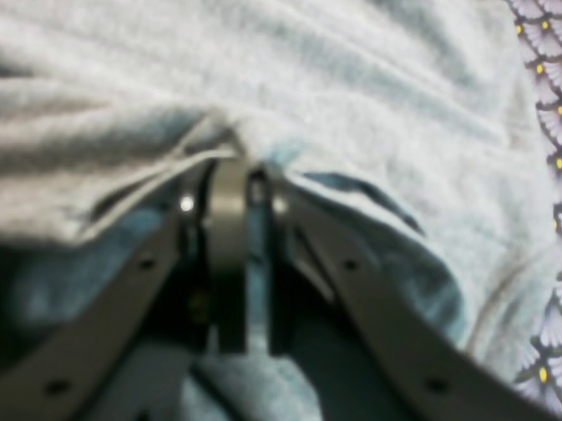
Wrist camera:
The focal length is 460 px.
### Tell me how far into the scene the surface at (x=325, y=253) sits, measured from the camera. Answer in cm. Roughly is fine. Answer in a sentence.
From where the picture was taken, the surface at (x=325, y=253) is about 9cm away.

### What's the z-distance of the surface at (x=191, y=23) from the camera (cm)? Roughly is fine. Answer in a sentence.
The distance between the lens and the surface at (x=191, y=23) is 20cm.

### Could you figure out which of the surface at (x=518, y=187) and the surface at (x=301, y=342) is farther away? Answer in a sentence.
Measured from the camera, the farther of the surface at (x=518, y=187) and the surface at (x=301, y=342) is the surface at (x=518, y=187).

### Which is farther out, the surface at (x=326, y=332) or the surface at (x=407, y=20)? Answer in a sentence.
In terms of distance to the camera, between the surface at (x=326, y=332) and the surface at (x=407, y=20) the larger belongs to the surface at (x=407, y=20).

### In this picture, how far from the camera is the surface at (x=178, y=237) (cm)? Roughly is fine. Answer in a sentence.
The distance from the camera to the surface at (x=178, y=237) is 9cm.

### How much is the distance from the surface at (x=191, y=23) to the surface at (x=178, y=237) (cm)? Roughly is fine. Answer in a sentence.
The distance separating the surface at (x=191, y=23) and the surface at (x=178, y=237) is roughly 14cm.

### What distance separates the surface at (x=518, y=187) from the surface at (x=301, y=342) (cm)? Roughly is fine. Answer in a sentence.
Measured in 3D, the distance from the surface at (x=518, y=187) to the surface at (x=301, y=342) is 19cm.

